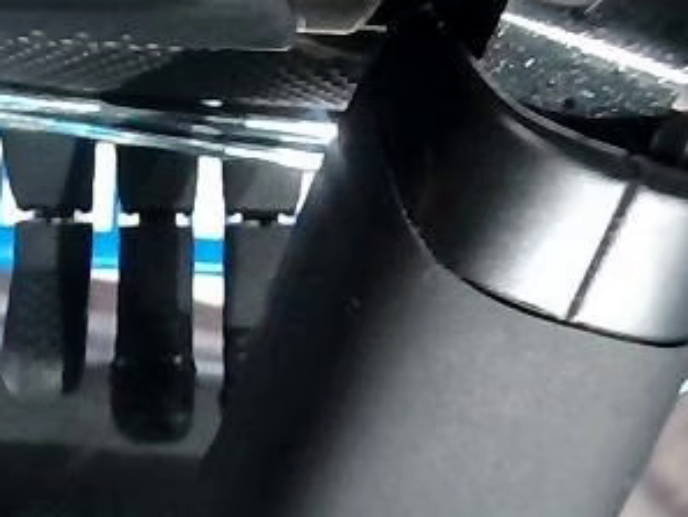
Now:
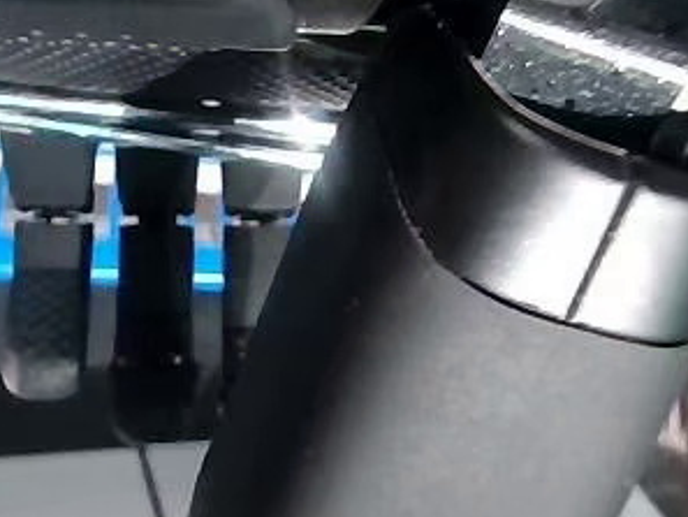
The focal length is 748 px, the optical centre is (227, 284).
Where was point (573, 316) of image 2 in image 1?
on the gripper
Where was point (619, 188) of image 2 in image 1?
on the gripper
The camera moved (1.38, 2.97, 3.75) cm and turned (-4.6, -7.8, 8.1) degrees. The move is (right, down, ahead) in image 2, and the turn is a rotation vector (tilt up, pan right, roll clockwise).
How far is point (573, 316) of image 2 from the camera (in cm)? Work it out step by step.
Same point in image 1: it moves with the camera, so can't triangulate
Depth by eye ≈ 7.3 cm
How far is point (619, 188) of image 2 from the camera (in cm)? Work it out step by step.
Same point in image 1: it moves with the camera, so can't triangulate
Depth by eye ≈ 6.8 cm
